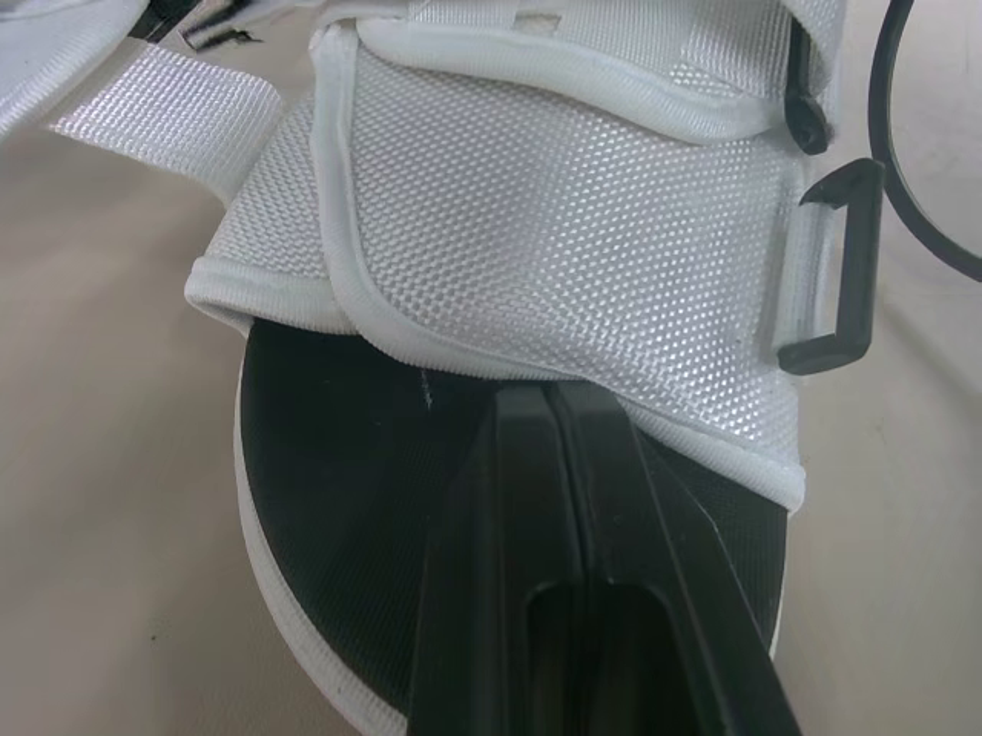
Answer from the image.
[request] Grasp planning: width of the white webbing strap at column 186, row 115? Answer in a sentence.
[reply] For the white webbing strap at column 186, row 115, the width is 0.035 m.
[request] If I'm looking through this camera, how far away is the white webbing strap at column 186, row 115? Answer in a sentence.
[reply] From the viewpoint of this photo, the white webbing strap at column 186, row 115 is 0.119 m away.
